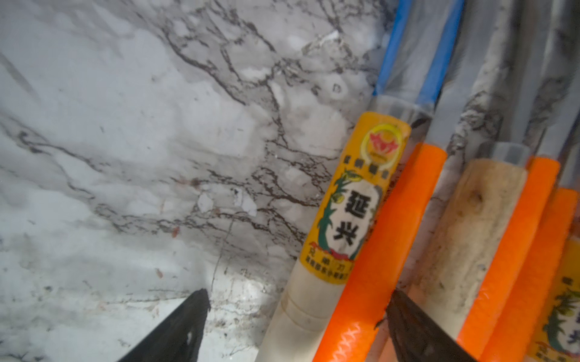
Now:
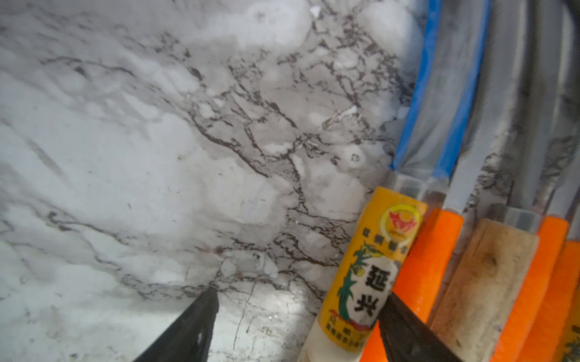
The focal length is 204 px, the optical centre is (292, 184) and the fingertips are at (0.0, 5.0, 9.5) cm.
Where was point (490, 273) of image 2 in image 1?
[475, 211]
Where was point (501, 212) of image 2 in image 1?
[489, 148]
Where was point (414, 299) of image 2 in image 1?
[394, 238]
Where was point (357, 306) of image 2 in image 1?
[336, 234]
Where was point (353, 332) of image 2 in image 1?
[332, 261]
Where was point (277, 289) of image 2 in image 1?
[256, 228]
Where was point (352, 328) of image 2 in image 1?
[331, 257]
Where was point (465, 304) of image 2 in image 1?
[450, 245]
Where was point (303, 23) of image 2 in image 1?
out of view
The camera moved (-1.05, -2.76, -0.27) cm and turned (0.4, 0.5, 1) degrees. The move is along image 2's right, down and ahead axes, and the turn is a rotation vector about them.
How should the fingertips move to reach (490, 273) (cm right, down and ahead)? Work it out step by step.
Same point in image 1: (475, 211)
Lens distortion: small
Corrected for the turn = (475, 211) rotated by (-0.4, -0.5, -1) degrees = (472, 209)
Shift in y = 209 - 273 = -64 px
Pixels from centre = 209 - 184 = 25 px
Depth = (focal length * move down - pixels from centre * move ahead) / shift = (204 * (-2.76) - 25 * (-0.27)) / (-64) = (-563.04 - (-6.75)) / (-64) = -556.29 / (-64) = 8.7 cm
Right of the camera: about 8.5 cm
Down from the camera: about 3.6 cm
Offset = (right, down, depth) - fingertips = (8.5, 3.6, 8.7) - (0.0, 5.0, 9.5) = (8.5, -1.4, -0.8) cm
Between the fingers? no
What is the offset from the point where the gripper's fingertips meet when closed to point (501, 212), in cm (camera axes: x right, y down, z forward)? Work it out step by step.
Same point in image 1: (489, 148)
Lens distortion: small
Corrected for the turn = (489, 148) rotated by (-0.4, -0.5, -1) degrees = (485, 146)
Shift in y = 146 - 212 = -66 px
Pixels from centre = 146 - 184 = -38 px
Depth = (focal length * move down - pixels from centre * move ahead) / shift = (204 * (-2.76) - (-38) * (-0.27)) / (-66) = (-563.04 - 10.26) / (-66) = -573.3 / (-66) = 8.7 cm
Right of the camera = (x - centre x) * depth / focal length = (501 - 292) * 8.7 / 204 = 8.9 cm
Down from the camera = (y - centre y) * depth / focal length = (212 - 184) * 8.7 / 204 = 1.2 cm
Offset = (right, down, depth) - fingertips = (8.9, 1.2, 8.7) - (0.0, 5.0, 9.5) = (8.9, -3.8, -0.8) cm
Between the fingers? no
